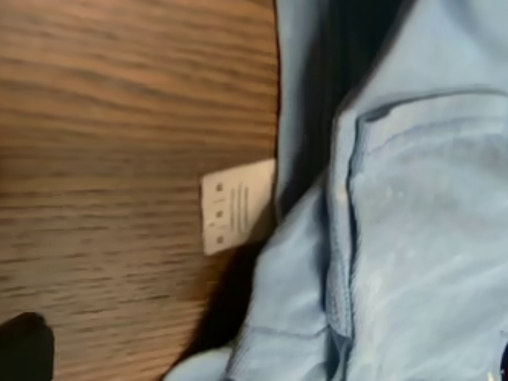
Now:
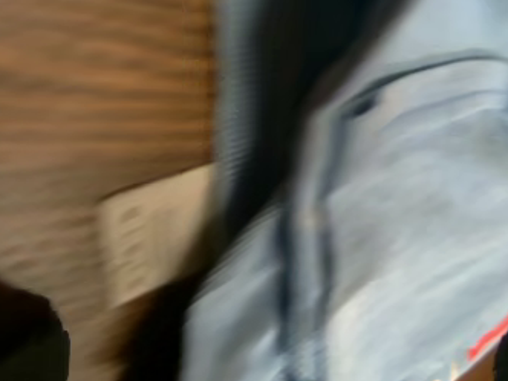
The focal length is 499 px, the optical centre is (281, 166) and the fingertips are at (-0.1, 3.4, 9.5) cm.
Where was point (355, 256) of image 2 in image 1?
[376, 227]
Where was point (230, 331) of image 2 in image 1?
[285, 282]
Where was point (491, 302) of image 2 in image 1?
out of view
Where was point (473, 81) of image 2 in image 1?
[475, 109]
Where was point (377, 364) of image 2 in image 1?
[407, 345]
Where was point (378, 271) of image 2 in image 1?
[396, 246]
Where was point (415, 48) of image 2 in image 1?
[422, 82]
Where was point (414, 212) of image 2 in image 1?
[425, 203]
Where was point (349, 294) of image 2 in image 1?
[373, 262]
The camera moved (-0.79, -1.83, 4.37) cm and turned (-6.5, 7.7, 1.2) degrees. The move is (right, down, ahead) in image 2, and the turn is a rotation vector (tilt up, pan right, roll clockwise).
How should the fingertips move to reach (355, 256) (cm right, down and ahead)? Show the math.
In image 1: (376, 227)
Lens distortion: small
Without the rotation = (376, 227) rotated by (6.5, -7.7, -1.2) degrees = (308, 168)
Disparity in y = 168 - 256 = -88 px
Pixels from centre = 168 - 166 = 2 px
Depth = (focal length * move down - pixels from centre * move ahead) / disparity = (499 * (-1.83) - 2 * 4.37) / (-88) = (-913.17 - 8.74) / (-88) = -921.91 / (-88) = 10.5 cm
Right of the camera = (x - centre x) * depth / focal length = (355 - 281) * 10.5 / 499 = 1.6 cm
Down from the camera = (y - centre y) * depth / focal length = (256 - 166) * 10.5 / 499 = 1.9 cm
Offset = (right, down, depth) - fingertips = (1.6, 1.9, 10.5) - (-0.1, 3.4, 9.5) = (1.7, -1.5, 1.0) cm
Would closing now pinch that exact spot? no
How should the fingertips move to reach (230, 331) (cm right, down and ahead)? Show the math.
In image 1: (285, 282)
Lens distortion: small
Without the rotation = (285, 282) rotated by (6.5, -7.7, -1.2) degrees = (220, 225)
Disparity in y = 225 - 331 = -106 px
Pixels from centre = 225 - 166 = 59 px
Depth = (focal length * move down - pixels from centre * move ahead) / disparity = (499 * (-1.83) - 59 * 4.37) / (-106) = (-913.17 - 257.83) / (-106) = -1171 / (-106) = 11.0 cm
Right of the camera = (x - centre x) * depth / focal length = (230 - 281) * 11.0 / 499 = -1.1 cm
Down from the camera = (y - centre y) * depth / focal length = (331 - 166) * 11.0 / 499 = 3.6 cm
Offset = (right, down, depth) - fingertips = (-1.1, 3.6, 11.0) - (-0.1, 3.4, 9.5) = (-1.0, 0.2, 1.5) cm
Would closing now pinch that exact spot? maybe
